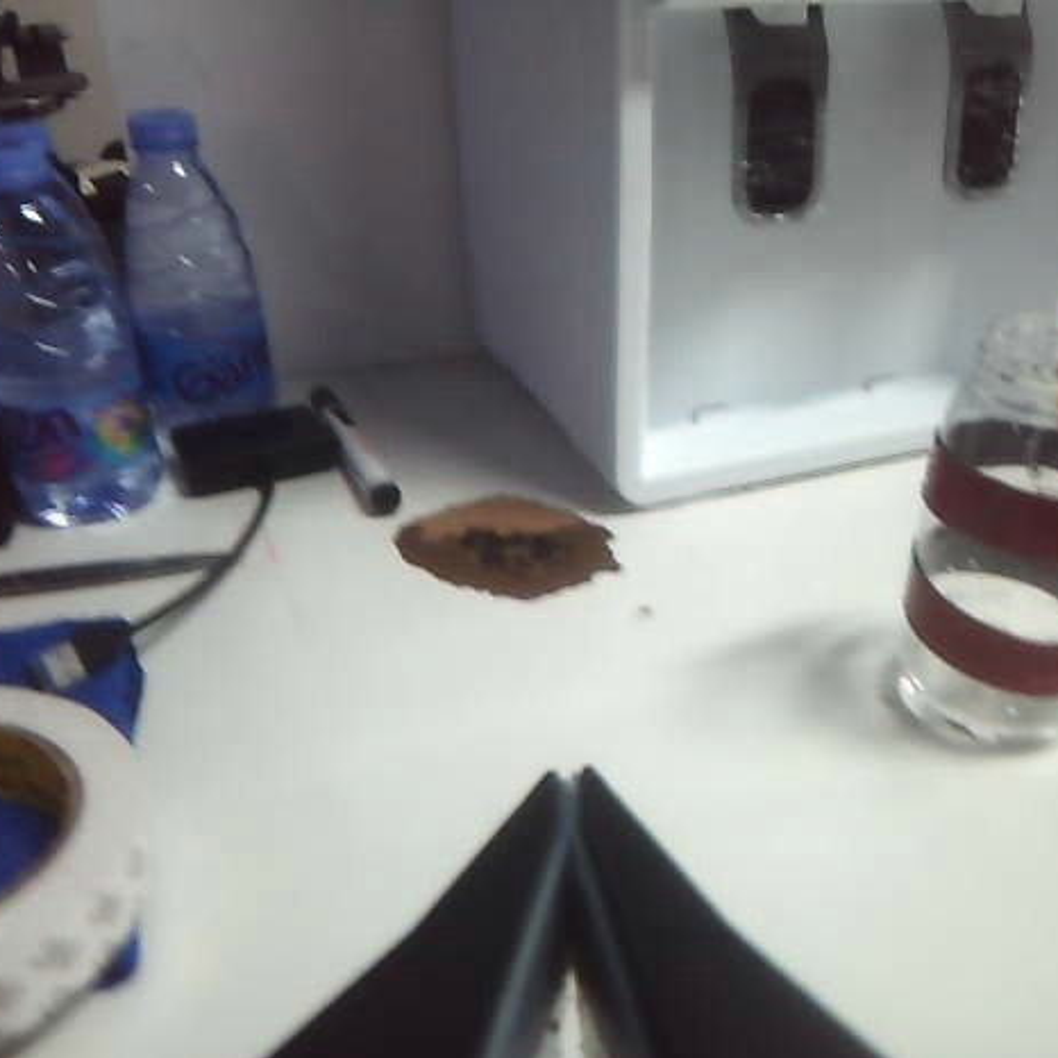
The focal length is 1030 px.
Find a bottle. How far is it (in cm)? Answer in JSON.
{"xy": [51, 316], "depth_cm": 46.4}
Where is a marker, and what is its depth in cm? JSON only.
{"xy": [373, 486], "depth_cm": 50.0}
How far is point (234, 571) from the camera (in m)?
0.465
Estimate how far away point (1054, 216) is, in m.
0.489
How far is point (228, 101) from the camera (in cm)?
57.4
